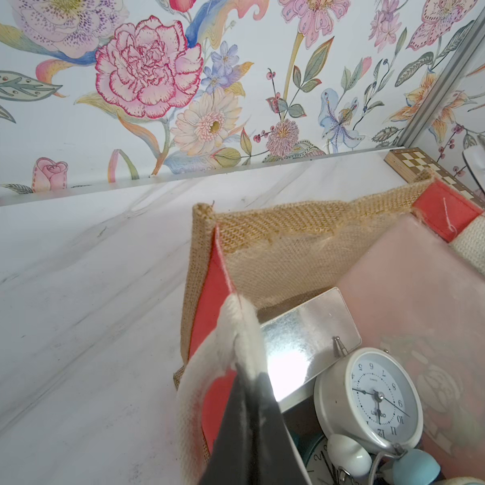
A string stretched from the round clock at <366, 396> to the canvas bag at <279, 253> would measure 5.2 inches.
The physical width of the round clock at <366, 396> comes out to 3.2 inches.
From the lens, the round clock at <366, 396> is about 8.4 inches away.
Looking through the camera, the canvas bag is about 7.2 inches away.
